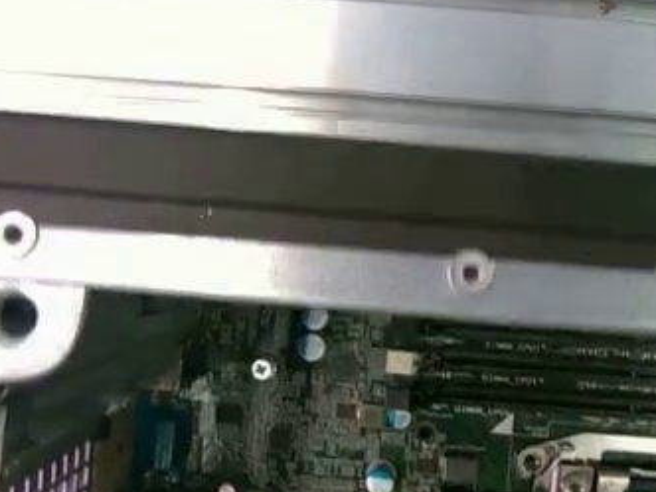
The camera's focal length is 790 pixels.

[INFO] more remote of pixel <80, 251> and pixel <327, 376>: Pixel <327, 376>.
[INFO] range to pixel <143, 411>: 0.235 m.
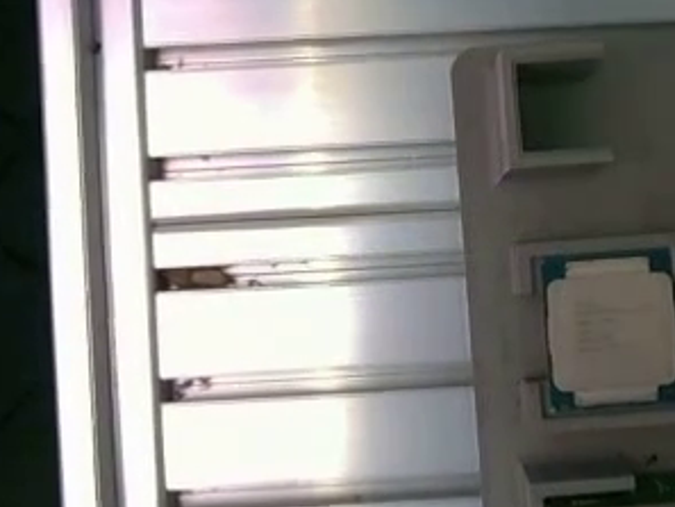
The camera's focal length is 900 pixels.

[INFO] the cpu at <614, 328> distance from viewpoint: 0.294 m.
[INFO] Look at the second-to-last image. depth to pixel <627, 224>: 0.082 m.
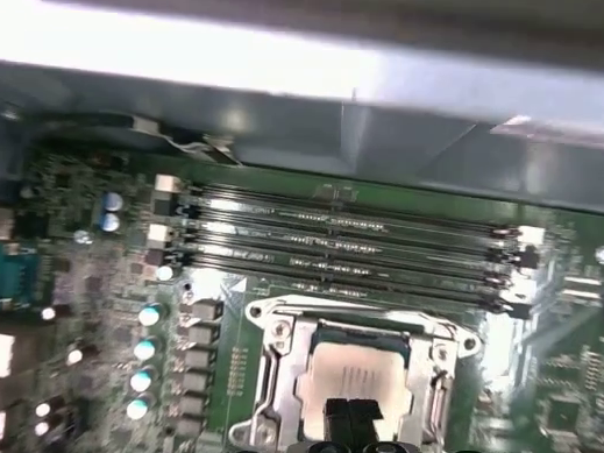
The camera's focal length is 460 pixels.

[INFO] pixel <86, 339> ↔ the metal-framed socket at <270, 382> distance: 0.088 m.
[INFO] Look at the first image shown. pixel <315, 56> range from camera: 0.263 m.
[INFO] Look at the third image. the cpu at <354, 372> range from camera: 0.195 m.
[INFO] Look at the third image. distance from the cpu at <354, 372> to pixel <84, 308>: 0.126 m.
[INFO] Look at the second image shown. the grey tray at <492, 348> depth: 0.312 m.
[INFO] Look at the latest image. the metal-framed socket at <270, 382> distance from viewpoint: 0.201 m.
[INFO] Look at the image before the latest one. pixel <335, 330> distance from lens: 0.326 m.
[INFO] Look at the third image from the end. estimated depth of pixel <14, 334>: 0.095 m.
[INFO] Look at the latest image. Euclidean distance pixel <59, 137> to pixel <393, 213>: 0.154 m.
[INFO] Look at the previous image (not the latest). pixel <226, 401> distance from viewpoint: 0.332 m.
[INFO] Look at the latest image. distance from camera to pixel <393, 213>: 0.200 m.
